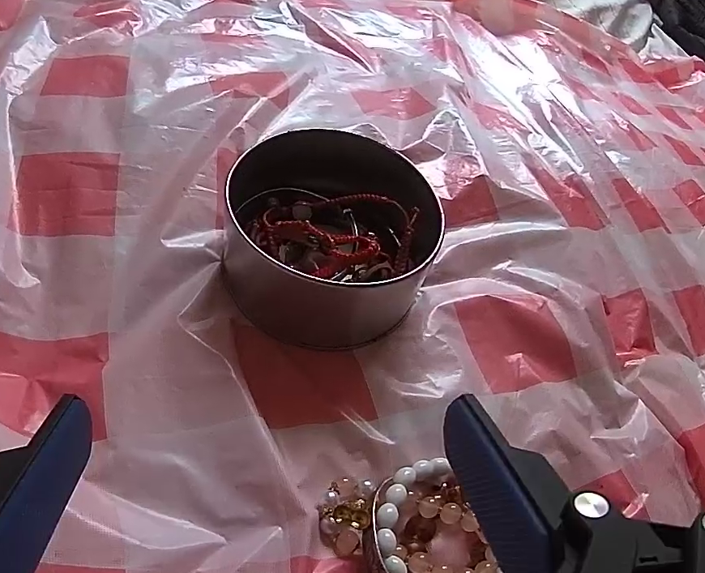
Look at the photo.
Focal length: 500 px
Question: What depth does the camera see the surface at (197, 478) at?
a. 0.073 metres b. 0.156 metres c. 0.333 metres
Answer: b. 0.156 metres

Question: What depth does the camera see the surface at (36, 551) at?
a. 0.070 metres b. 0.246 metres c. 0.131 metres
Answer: a. 0.070 metres

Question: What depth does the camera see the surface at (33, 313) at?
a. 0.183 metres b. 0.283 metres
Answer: a. 0.183 metres

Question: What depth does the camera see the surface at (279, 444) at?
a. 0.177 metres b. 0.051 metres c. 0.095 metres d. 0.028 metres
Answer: a. 0.177 metres

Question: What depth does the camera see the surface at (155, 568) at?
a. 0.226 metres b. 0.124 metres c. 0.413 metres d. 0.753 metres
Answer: b. 0.124 metres

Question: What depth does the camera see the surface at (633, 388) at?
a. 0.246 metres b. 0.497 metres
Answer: a. 0.246 metres

